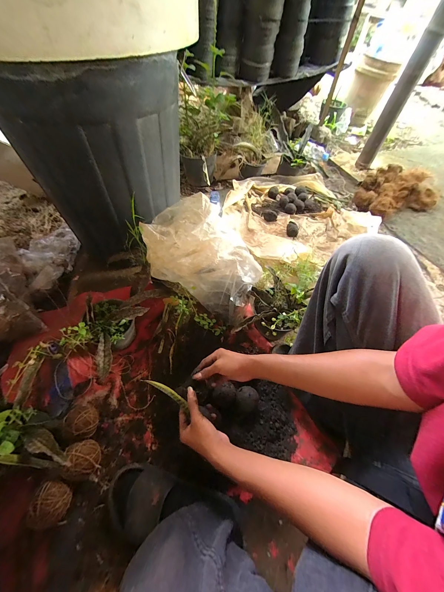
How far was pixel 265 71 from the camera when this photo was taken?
4.005 feet

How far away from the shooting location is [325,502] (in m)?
0.29

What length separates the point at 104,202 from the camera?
0.59 meters

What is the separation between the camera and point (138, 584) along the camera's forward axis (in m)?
0.28

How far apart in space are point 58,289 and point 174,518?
0.71m

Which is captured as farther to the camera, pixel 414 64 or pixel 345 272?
pixel 414 64

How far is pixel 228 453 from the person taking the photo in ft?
1.22

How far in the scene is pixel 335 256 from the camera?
1.268 ft

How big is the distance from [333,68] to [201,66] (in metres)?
0.87

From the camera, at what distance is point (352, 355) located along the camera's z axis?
0.34 metres

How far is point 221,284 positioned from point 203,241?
13.7 centimetres

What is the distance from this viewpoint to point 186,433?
40.9 cm

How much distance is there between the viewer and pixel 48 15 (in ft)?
0.90

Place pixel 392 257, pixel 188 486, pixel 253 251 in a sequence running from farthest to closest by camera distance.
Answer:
pixel 253 251 → pixel 188 486 → pixel 392 257

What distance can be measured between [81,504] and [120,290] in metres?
0.54

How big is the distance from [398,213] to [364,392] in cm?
116.6

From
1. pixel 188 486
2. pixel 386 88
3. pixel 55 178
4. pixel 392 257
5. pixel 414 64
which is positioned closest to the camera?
pixel 392 257

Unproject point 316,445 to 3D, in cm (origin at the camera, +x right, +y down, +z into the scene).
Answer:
(23.2, 36.8, 54.4)

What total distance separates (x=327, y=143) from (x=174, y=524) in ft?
6.73

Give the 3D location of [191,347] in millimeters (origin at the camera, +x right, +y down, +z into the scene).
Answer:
(-90, 151, 654)

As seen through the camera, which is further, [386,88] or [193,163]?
[386,88]

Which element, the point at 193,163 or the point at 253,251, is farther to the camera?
the point at 193,163

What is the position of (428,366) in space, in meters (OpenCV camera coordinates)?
(0.238, 0.081, 0.255)
